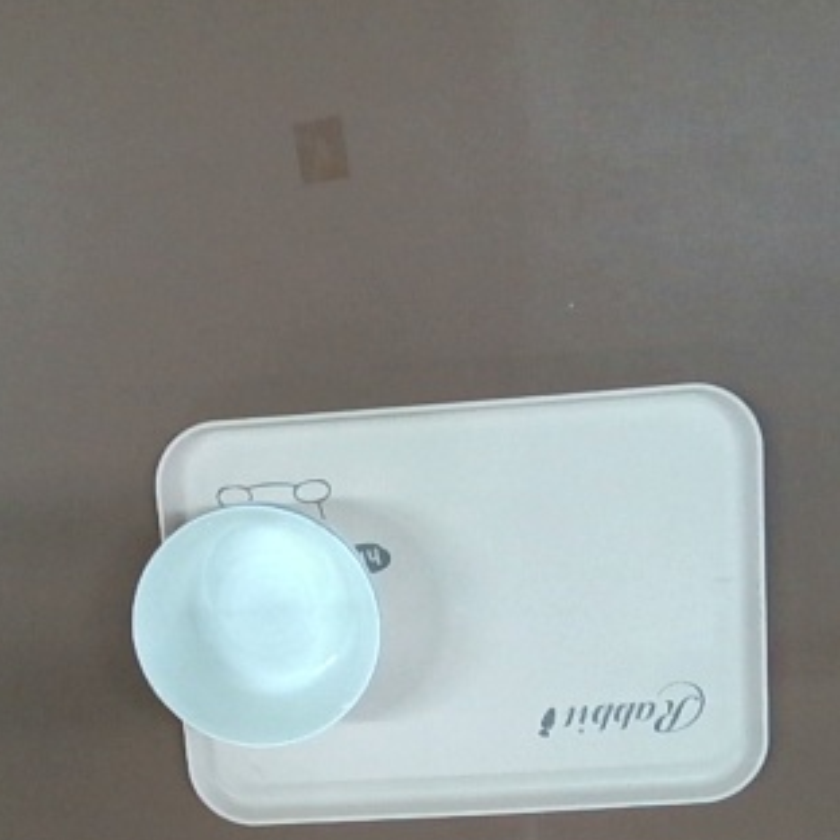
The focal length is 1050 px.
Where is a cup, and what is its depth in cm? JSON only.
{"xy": [257, 612], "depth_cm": 54.1}
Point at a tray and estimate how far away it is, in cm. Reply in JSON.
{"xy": [561, 547], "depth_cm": 53.9}
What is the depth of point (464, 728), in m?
0.559
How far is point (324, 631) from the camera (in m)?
0.537
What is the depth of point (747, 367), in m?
0.519
